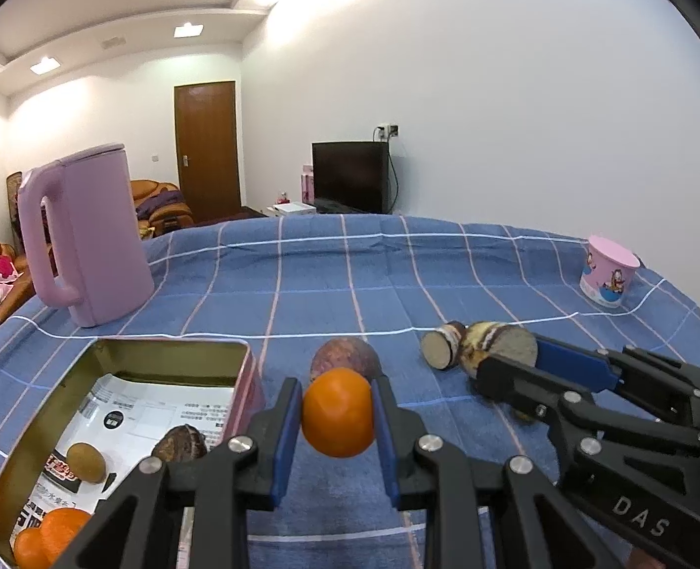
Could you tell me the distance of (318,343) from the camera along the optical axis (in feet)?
0.87

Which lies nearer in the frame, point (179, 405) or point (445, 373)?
point (179, 405)

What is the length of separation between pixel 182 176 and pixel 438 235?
4.16 metres

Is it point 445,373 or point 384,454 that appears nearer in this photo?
point 384,454

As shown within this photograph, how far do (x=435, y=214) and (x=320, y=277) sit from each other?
4.259 ft

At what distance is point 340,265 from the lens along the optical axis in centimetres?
39.5

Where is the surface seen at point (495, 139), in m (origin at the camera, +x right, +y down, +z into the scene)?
(0.634, -0.640, 1.100)

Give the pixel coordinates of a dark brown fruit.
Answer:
(180,445)

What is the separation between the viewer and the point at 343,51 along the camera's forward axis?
1.69 meters

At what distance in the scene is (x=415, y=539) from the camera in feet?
0.36

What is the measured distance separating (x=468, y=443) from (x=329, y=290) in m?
0.24

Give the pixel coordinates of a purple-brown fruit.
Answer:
(345, 361)

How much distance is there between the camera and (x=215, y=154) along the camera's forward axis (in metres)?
3.69

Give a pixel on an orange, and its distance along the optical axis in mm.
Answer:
(338,414), 107 mm

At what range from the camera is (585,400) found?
74 mm

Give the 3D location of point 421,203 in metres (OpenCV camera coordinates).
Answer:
(0.395, -0.445, 1.591)

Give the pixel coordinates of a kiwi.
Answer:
(88, 461)

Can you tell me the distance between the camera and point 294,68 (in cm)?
225.5

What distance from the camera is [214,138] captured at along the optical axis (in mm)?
3588

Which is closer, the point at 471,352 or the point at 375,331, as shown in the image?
the point at 471,352

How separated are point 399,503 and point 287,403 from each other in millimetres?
51
